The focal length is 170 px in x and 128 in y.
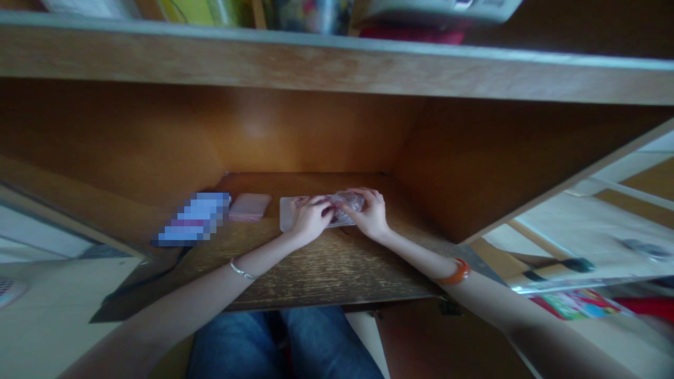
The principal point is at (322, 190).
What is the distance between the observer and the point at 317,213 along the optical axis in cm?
30.7

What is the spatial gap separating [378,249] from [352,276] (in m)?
0.084

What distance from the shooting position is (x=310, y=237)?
0.297m

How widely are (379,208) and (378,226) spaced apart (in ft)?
0.141

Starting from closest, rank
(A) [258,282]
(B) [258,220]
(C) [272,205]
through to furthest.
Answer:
(A) [258,282] < (B) [258,220] < (C) [272,205]

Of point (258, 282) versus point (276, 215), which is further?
point (276, 215)

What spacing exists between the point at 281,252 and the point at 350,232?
0.499ft

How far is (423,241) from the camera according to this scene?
0.349 meters

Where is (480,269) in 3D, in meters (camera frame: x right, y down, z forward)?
(0.278, 0.183, 0.295)

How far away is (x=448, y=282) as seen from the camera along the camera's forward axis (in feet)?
0.809

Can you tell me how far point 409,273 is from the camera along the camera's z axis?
0.929ft

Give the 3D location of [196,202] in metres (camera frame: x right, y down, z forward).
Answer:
(-0.252, 0.032, 0.338)

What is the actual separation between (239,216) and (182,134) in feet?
0.841

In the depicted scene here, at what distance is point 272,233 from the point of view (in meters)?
0.344

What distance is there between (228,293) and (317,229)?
0.169m

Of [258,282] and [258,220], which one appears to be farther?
[258,220]

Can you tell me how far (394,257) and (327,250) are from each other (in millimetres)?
125

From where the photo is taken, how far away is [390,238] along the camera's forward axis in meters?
0.285

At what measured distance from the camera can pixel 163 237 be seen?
28.3 centimetres

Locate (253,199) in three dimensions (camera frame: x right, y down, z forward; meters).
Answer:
(-0.173, 0.030, 0.427)

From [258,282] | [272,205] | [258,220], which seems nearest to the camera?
[258,282]

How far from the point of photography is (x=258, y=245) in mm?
318

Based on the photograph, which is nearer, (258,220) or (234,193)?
(258,220)
